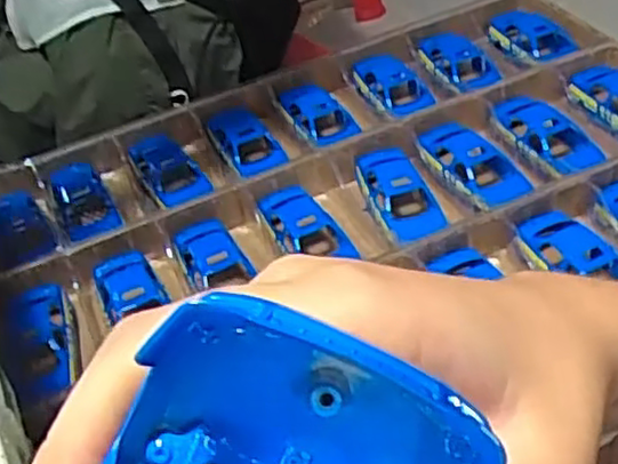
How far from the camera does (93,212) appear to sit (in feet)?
2.449

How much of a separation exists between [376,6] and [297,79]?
121.6 centimetres

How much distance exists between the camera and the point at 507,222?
24.53 inches

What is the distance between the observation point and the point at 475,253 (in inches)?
24.22

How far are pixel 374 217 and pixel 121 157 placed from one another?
0.256 meters

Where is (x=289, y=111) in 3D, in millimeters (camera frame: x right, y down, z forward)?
(-19, -121, 800)

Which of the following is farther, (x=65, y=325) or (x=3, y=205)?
(x=3, y=205)

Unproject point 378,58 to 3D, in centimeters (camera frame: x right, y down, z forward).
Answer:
(7.2, -18.0, 82.8)

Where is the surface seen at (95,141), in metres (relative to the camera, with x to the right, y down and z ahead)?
(-0.204, -0.087, 0.762)

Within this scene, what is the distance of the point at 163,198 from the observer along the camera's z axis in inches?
28.67

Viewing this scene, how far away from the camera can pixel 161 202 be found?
726mm

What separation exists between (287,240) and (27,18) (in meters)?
0.415

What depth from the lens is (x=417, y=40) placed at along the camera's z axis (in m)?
0.842

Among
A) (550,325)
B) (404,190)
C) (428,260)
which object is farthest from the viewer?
(404,190)

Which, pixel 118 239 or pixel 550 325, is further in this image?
pixel 118 239

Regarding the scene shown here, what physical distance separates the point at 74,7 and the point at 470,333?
782 mm

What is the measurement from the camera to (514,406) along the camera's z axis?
145 millimetres

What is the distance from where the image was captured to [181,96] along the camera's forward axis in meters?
0.872

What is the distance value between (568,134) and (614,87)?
7.1 centimetres

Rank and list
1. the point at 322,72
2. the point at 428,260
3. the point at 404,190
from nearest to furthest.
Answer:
the point at 428,260
the point at 404,190
the point at 322,72

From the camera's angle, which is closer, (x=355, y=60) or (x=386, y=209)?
(x=386, y=209)

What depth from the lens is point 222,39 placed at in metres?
0.873

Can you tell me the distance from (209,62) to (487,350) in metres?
0.776
